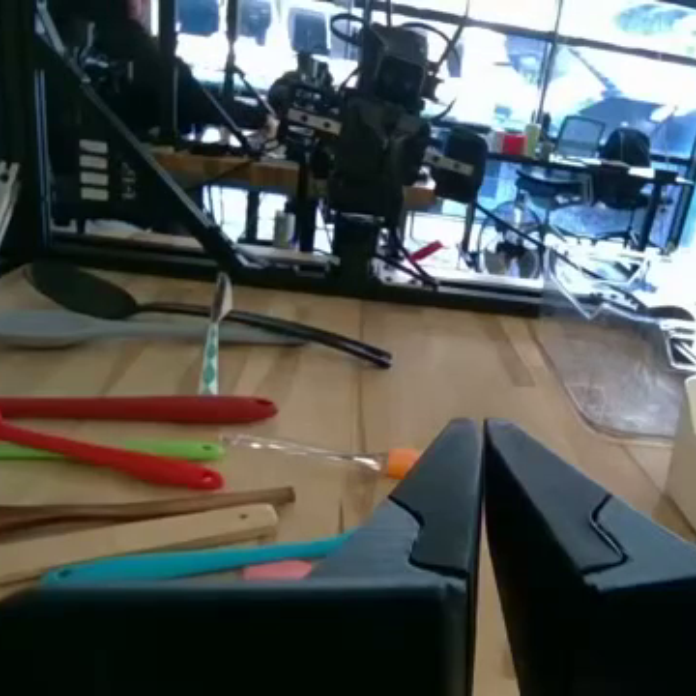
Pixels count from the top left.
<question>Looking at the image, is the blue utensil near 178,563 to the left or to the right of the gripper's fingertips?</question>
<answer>left</answer>
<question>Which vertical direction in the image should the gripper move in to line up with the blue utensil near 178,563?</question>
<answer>down</answer>
